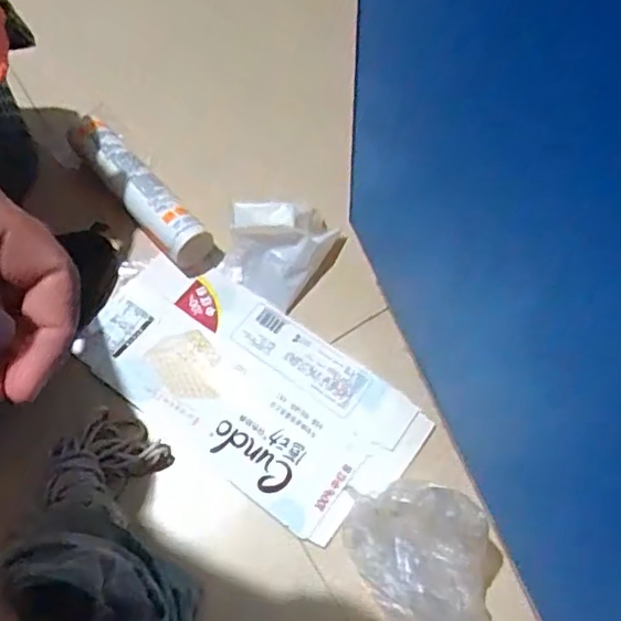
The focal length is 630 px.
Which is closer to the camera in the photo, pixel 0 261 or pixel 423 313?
pixel 0 261

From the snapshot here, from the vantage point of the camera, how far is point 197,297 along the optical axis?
0.67 meters

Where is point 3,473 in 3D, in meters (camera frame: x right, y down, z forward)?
(-0.288, 0.153, 0.589)

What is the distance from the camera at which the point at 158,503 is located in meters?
0.57

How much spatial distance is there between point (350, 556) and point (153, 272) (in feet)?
1.17

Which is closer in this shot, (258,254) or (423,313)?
(423,313)

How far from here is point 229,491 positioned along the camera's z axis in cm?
57.1

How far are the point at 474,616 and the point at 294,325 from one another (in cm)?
31.0

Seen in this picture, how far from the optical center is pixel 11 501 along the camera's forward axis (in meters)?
0.57

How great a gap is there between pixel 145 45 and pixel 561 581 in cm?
70.1

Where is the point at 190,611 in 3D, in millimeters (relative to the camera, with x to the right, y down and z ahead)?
(-98, 246, 512)

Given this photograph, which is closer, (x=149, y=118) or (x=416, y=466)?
(x=416, y=466)

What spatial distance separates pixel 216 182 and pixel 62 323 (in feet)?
2.05

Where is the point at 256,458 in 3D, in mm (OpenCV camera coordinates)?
(-50, 138, 587)

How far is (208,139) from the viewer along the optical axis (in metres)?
0.77

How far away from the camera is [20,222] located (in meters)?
0.21

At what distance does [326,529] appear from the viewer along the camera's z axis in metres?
0.56

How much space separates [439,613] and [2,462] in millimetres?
416

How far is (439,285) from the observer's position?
0.55 metres

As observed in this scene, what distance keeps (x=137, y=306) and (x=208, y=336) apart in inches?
3.24

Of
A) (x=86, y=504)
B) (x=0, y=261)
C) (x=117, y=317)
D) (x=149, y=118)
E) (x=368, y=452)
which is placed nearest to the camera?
(x=0, y=261)

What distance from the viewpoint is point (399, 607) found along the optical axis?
0.50 metres

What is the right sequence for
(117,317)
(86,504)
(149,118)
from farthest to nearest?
(149,118) > (117,317) > (86,504)
